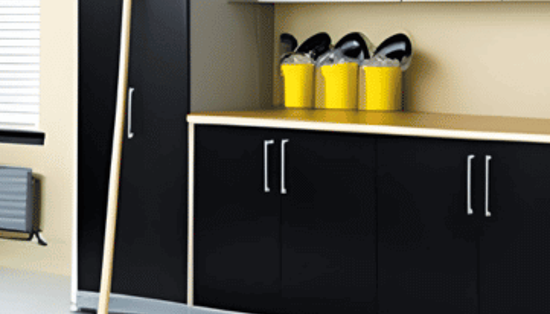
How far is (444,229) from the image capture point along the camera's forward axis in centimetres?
420

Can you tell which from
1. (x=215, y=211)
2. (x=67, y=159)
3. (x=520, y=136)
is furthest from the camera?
(x=67, y=159)

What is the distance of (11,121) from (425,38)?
2420mm

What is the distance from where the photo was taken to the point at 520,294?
159 inches

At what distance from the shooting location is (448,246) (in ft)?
13.8

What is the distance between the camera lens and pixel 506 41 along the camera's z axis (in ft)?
15.7

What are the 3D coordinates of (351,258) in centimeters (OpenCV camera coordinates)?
(28, 37, 444)

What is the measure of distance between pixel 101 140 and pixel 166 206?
427mm

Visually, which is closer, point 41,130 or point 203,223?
point 203,223

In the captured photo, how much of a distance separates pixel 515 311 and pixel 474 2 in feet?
4.54

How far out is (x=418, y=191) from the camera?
426 cm

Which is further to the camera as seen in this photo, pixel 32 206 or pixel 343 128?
pixel 32 206

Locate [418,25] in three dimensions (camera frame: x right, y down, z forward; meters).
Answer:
(0.59, -0.54, 4.99)

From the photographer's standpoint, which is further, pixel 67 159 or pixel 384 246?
pixel 67 159

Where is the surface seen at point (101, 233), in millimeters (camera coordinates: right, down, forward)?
(-727, 322, 5128)

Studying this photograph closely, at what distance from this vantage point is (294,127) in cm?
454

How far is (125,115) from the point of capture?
16.4 ft

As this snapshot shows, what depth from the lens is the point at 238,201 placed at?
4718 millimetres

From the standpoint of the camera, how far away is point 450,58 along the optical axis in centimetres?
493

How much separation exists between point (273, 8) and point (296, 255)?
1.30 m

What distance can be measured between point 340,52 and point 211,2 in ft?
1.89

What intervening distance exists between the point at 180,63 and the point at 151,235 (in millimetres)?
710

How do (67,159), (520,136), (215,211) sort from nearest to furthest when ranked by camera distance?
(520,136) < (215,211) < (67,159)
